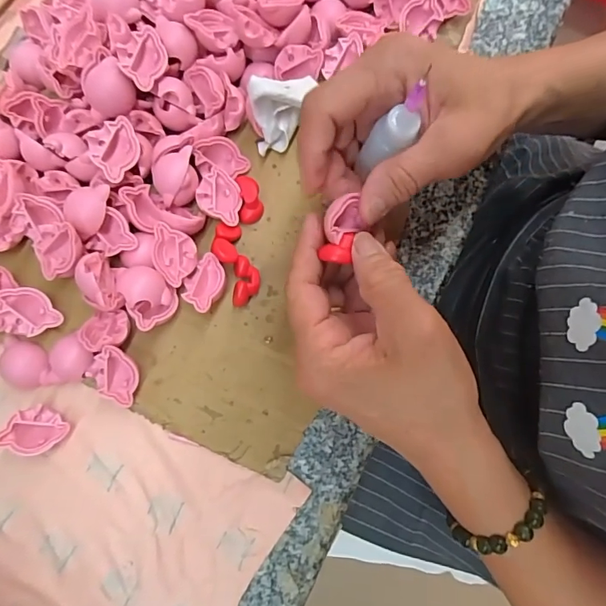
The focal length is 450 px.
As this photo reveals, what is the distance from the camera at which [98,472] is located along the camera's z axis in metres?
0.272

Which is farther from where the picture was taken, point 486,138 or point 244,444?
point 244,444

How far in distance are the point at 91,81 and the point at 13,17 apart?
125mm

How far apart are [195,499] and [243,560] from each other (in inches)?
1.74

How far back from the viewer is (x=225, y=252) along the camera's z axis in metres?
0.274

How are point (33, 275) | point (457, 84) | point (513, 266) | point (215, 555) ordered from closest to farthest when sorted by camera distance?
1. point (457, 84)
2. point (215, 555)
3. point (33, 275)
4. point (513, 266)

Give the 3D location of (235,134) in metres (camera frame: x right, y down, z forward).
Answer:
(-0.045, -0.113, 0.304)

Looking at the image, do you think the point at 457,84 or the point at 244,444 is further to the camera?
the point at 244,444

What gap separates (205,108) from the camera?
0.941 feet

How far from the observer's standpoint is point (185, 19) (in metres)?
0.278

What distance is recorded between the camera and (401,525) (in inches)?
14.20

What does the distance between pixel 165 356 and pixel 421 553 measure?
260 millimetres

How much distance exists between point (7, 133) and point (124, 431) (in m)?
0.198

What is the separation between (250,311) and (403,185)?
12.2 cm

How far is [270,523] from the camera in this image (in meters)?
0.264

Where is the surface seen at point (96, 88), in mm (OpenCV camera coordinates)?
(-122, -127, 269)

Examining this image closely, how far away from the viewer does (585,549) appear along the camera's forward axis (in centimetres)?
22.5

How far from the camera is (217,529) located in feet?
0.865

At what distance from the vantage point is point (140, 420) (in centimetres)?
27.5

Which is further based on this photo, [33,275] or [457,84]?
[33,275]

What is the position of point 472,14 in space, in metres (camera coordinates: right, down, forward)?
(0.121, -0.206, 0.324)

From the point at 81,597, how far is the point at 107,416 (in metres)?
0.101

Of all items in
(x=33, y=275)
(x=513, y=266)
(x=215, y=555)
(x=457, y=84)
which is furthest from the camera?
(x=513, y=266)
